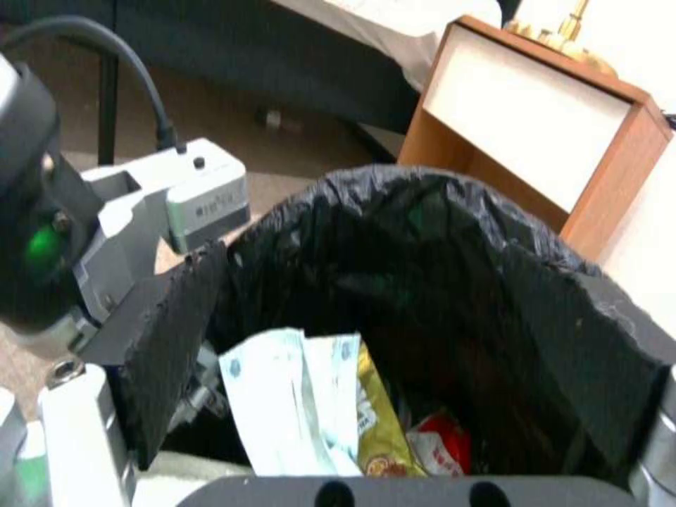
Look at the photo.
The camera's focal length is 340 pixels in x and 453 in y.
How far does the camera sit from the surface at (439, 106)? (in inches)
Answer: approx. 30.2 inches
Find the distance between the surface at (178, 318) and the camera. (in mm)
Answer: approx. 88 millimeters
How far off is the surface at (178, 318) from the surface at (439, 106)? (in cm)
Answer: approx. 77.5 centimeters
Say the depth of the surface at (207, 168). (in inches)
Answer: approx. 6.6 inches
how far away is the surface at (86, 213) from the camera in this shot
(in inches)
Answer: approx. 5.1 inches
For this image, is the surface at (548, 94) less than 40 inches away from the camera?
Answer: yes
